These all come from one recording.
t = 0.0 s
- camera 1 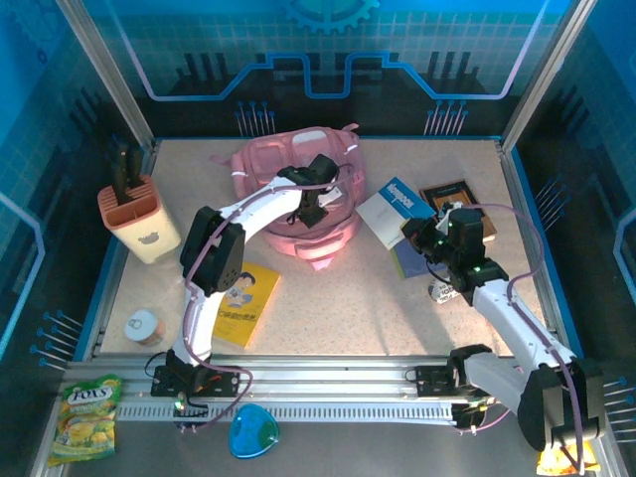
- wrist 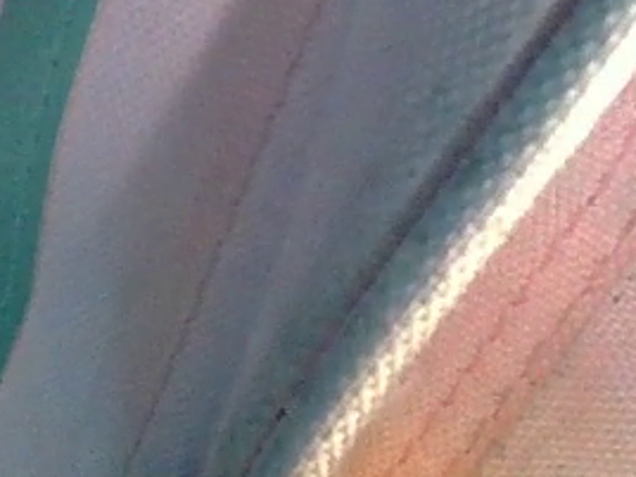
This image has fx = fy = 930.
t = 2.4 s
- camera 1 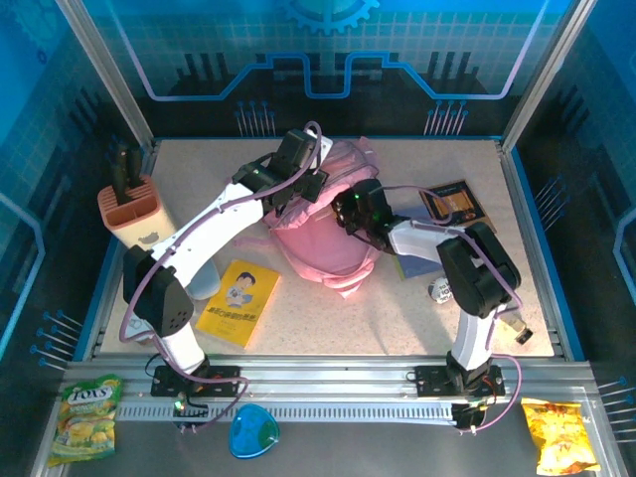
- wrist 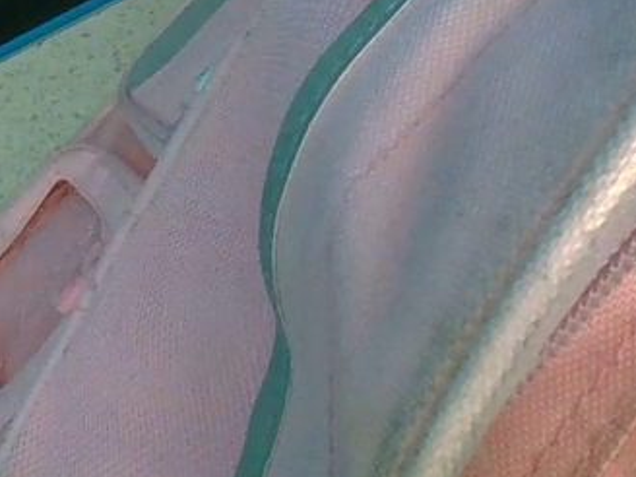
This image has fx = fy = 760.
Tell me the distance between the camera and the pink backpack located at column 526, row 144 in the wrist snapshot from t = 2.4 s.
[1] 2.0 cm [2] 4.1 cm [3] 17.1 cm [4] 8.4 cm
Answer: 4
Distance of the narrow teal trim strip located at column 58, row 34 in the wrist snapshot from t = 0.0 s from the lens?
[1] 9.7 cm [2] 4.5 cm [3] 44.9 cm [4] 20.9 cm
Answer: 1
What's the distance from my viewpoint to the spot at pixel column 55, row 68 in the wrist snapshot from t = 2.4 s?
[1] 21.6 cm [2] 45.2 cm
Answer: 2
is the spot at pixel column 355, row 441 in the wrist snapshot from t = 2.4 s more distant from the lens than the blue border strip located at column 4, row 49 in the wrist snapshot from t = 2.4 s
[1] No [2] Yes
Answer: 1
